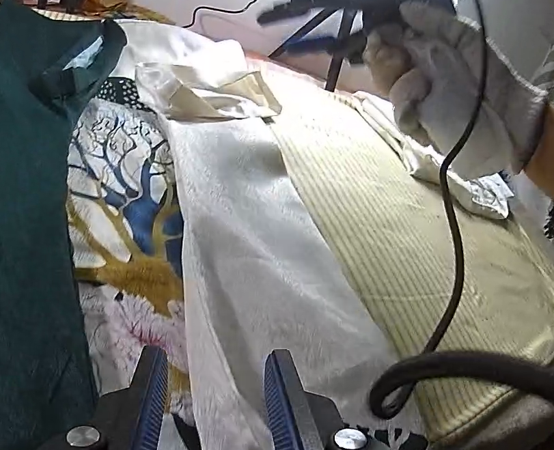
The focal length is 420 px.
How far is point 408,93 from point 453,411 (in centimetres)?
21.0

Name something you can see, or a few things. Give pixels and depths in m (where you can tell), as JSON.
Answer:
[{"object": "cream satin panel", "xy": [240, 218], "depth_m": 0.257}, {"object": "black cable", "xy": [459, 254]}]

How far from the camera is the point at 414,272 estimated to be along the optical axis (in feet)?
1.058

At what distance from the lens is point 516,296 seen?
15.70 inches

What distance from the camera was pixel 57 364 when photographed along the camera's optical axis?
0.137m

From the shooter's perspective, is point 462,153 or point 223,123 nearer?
point 462,153

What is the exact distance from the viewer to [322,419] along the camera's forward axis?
0.086m

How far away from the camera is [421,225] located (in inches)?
15.86

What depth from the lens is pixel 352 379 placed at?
197mm

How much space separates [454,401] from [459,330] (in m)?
0.074

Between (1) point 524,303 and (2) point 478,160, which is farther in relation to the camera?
(1) point 524,303

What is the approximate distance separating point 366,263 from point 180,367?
17.4 centimetres

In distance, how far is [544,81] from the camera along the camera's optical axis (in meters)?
0.803

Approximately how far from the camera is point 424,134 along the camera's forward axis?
28.9cm

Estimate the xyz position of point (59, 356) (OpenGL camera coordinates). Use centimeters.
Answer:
(-8.2, -5.1, -14.0)

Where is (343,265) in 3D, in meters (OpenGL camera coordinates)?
(0.046, -0.028, -0.284)

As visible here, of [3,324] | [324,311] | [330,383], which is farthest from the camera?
[324,311]

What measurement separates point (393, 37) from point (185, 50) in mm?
257
